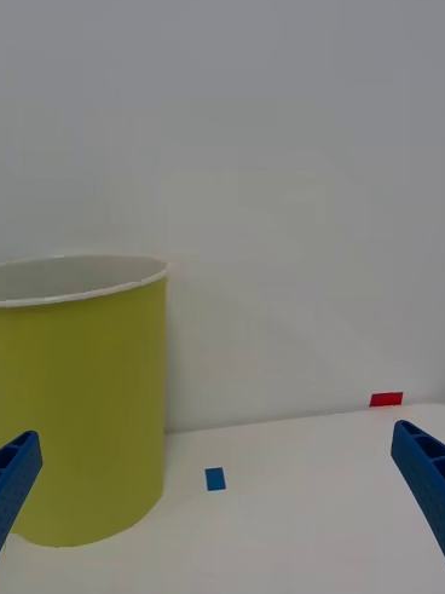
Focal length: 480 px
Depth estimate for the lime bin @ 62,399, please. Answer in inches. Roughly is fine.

about 14 in

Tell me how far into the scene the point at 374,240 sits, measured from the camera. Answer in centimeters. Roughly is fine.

about 56 cm

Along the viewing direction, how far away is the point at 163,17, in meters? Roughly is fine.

about 0.47 m

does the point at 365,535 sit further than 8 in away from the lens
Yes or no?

yes

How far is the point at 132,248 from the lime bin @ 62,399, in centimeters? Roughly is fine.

about 21 cm

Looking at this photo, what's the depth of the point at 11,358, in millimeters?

about 344 mm

